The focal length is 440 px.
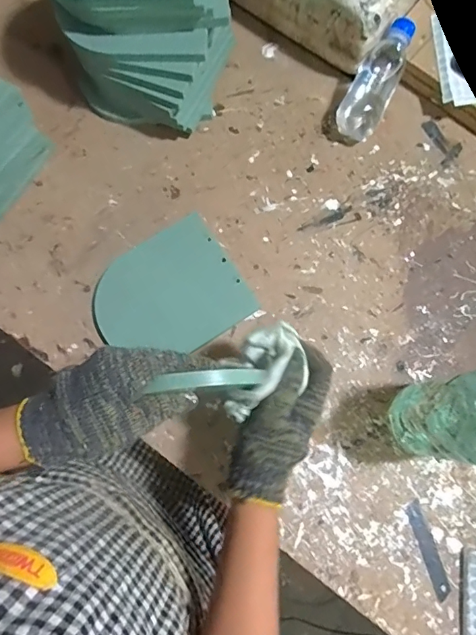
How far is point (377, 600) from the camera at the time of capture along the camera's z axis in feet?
1.533

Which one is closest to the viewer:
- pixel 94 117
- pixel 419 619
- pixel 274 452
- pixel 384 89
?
pixel 274 452

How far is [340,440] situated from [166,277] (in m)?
0.279

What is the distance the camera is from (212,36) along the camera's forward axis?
53.1 cm

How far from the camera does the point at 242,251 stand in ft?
1.830

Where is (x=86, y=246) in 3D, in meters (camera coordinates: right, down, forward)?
(-0.189, -0.089, 0.554)

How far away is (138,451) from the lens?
1.992ft

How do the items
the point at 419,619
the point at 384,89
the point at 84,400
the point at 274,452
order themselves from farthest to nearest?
the point at 384,89 > the point at 419,619 > the point at 274,452 > the point at 84,400

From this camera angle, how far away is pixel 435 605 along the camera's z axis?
0.468 meters

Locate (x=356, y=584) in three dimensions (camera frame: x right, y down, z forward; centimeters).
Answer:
(12.5, 28.2, 46.9)

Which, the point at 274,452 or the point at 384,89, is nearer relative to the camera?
the point at 274,452

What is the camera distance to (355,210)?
0.567m

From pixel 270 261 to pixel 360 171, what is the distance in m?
0.171

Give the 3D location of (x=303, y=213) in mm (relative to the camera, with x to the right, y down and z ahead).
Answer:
(83, -133, 567)

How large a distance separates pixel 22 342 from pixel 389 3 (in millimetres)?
588

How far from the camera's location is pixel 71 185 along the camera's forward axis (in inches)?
22.52

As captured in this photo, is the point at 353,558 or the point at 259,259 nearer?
the point at 353,558

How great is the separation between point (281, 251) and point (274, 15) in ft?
1.067

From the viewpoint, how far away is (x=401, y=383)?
0.521m

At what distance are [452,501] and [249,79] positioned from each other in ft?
1.912

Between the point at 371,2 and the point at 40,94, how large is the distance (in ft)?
1.438

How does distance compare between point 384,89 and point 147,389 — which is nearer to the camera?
point 147,389

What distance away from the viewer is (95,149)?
1.938 feet
